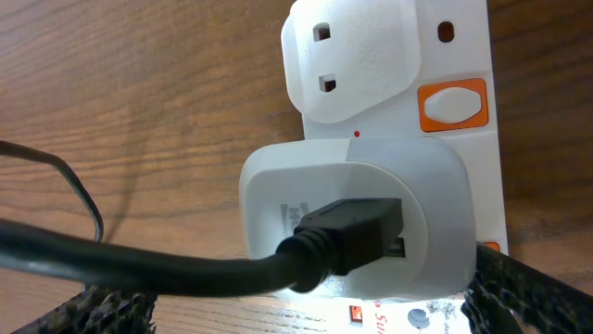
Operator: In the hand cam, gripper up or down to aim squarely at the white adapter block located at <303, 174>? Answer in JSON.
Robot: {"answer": "up"}
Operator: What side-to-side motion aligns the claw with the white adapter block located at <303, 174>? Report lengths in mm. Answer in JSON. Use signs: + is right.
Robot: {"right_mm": 3}
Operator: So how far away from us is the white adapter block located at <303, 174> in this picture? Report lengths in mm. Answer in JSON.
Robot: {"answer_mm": 82}
